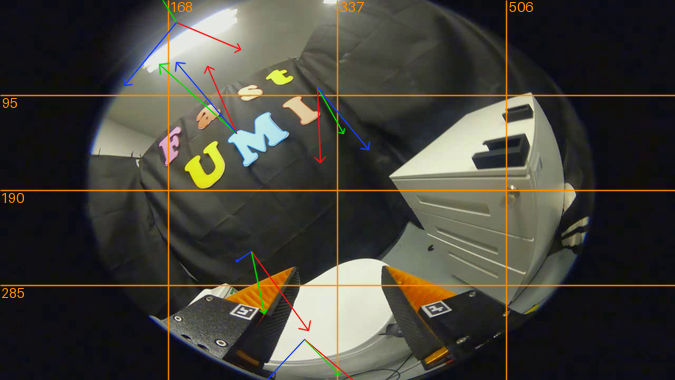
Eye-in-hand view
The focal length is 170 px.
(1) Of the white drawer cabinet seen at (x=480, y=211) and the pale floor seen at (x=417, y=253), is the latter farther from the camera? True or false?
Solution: True.
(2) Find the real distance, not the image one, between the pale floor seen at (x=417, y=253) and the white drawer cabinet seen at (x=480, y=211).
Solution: Around 78.5 centimetres.
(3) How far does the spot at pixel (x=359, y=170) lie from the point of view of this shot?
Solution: Around 110.7 centimetres.
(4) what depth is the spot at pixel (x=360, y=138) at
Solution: Around 108.4 centimetres.
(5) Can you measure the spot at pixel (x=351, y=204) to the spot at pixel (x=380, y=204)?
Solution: Around 20.5 centimetres.
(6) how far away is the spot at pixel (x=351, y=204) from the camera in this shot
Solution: Around 106.9 centimetres.
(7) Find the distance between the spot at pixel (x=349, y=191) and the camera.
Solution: Around 107.3 centimetres.
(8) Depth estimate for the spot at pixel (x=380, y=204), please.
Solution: Around 113.3 centimetres.
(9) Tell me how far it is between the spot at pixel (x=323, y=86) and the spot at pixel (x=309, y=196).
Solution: Around 94.3 centimetres.
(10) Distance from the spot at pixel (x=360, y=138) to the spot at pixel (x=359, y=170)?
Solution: Around 25.1 centimetres.
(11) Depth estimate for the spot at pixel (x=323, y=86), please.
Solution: Around 103.8 centimetres.
